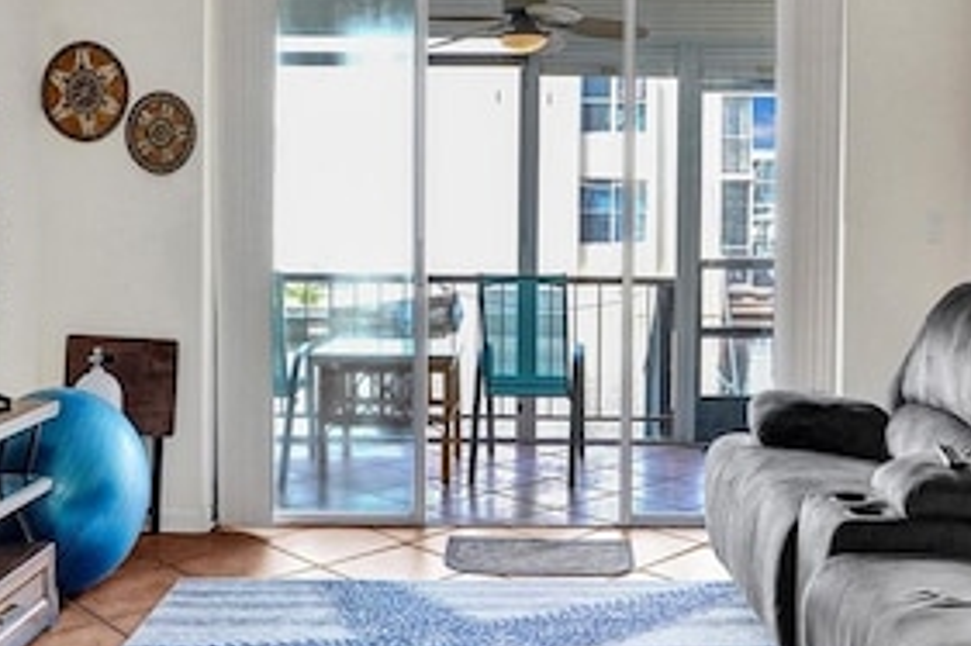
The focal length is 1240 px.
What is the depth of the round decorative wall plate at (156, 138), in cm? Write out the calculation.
Endpoints: (160, 90), (160, 177)
Actual span ≈ 32.9 cm
Span in pixels = 177 - 90 = 87 px
Distance from the camera = focal length × actual span / span in pixels = 1240 × 32.9 / 87 = 468.9 cm
